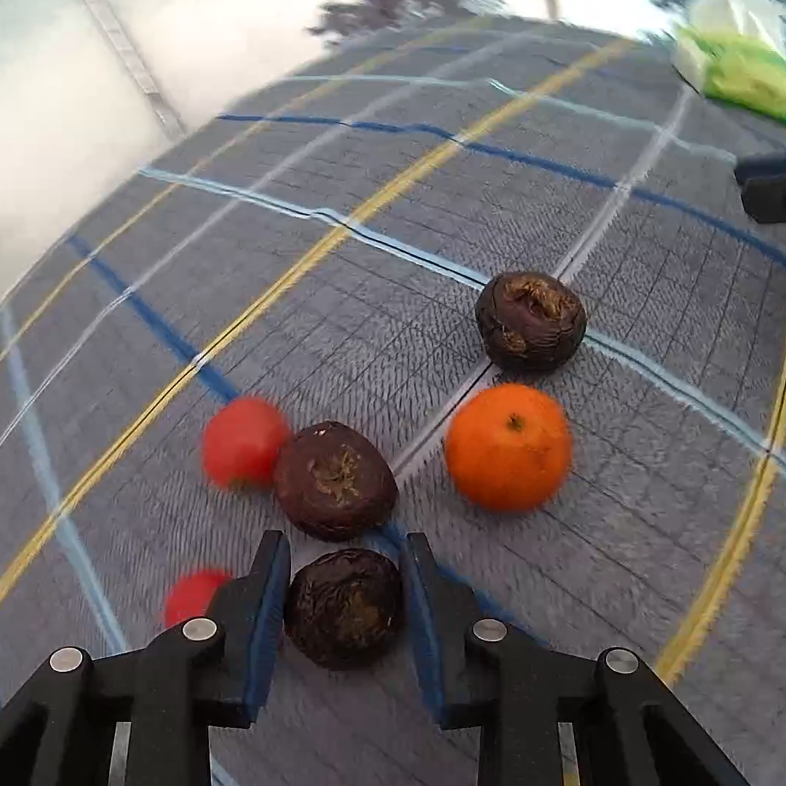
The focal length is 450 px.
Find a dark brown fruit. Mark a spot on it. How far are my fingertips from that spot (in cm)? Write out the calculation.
Where the fingertips would meet: at (341, 545), depth: about 13.1 cm
Dark brown fruit: at (333, 482), depth: about 12.6 cm
Ahead = object depth - fingertip depth = 12.6 - 13.1 = -0.5 cm
Right of the fingertips: about -0.2 cm
Down from the fingertips: about -2.0 cm
Straight-line distance = sqrt(ahead^2 + right^2 + down^2) = sqrt((-0.5)^2 + (-0.2)^2 + (-2.0)^2) = 2.1 cm
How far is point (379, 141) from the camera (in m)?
0.257
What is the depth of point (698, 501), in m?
0.107
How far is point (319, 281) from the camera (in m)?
0.202
